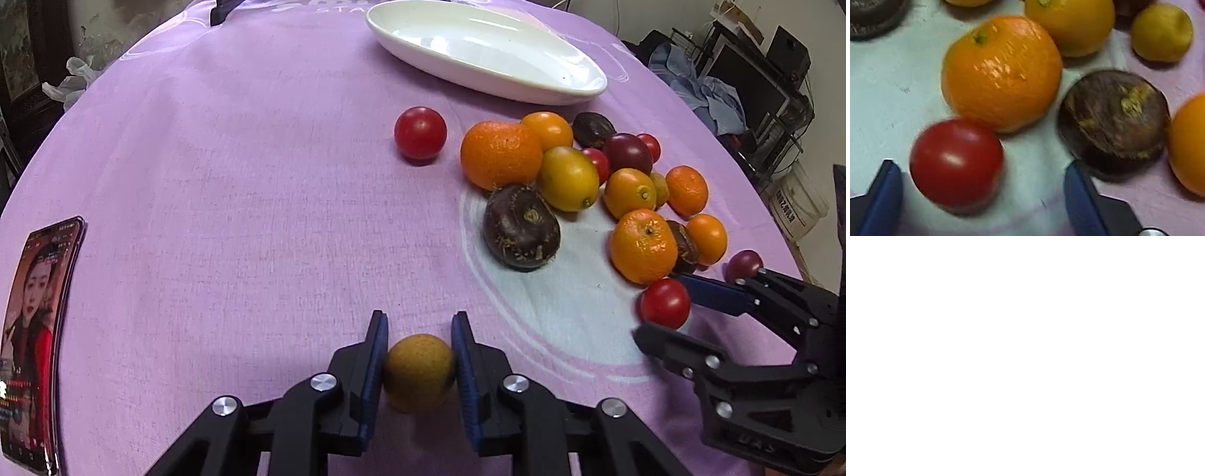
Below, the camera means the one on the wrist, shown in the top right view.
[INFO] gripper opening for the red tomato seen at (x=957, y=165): 30 millimeters.
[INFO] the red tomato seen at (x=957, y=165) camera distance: 105 millimeters.
